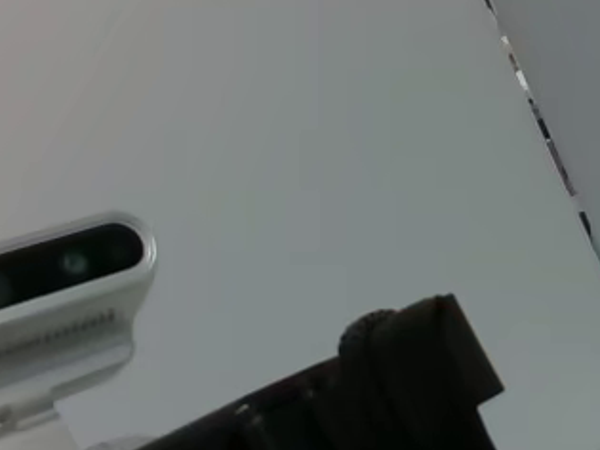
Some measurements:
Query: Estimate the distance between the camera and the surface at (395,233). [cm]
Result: 79.4
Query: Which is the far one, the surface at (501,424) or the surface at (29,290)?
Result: surface at (501,424)
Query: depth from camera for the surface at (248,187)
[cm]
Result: 77.4
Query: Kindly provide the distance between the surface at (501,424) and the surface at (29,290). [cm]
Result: 56.3
